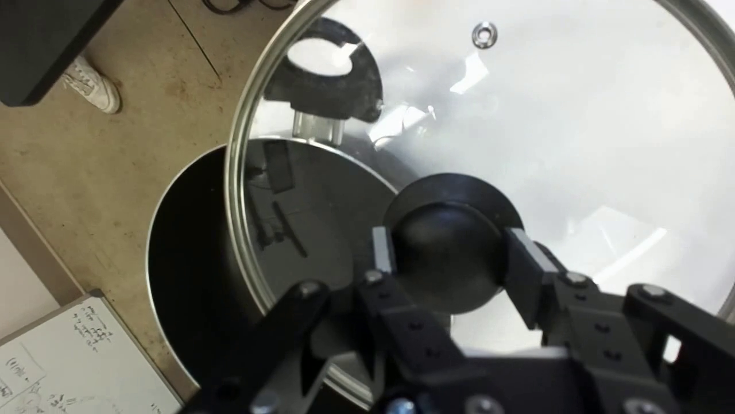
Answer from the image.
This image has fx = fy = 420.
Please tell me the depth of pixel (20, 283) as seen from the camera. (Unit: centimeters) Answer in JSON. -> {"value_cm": 155.9}
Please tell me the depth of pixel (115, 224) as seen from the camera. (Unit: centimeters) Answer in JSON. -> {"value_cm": 155.8}
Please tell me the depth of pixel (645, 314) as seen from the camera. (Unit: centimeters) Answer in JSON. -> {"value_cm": 11.4}
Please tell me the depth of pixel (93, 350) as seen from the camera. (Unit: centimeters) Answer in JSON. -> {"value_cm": 156.6}
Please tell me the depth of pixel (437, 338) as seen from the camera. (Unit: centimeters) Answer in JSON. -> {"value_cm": 9.3}
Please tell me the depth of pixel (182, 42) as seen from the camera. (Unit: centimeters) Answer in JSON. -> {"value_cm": 127.2}
